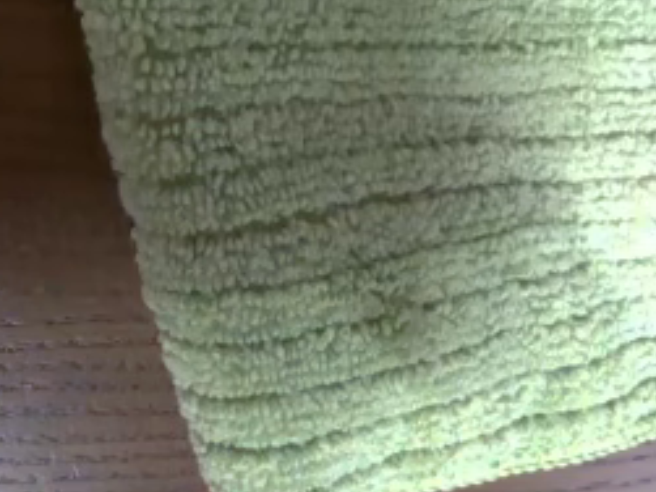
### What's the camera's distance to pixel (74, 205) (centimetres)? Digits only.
11.3

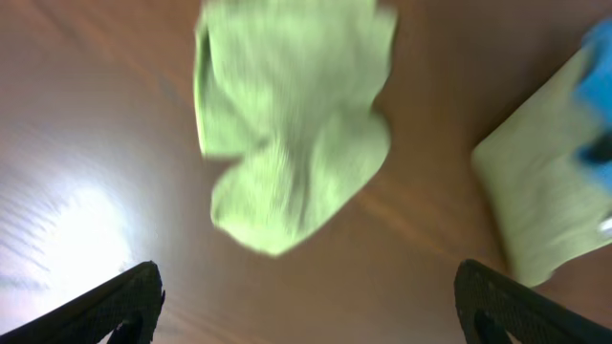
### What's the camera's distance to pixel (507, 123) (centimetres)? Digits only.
30.4

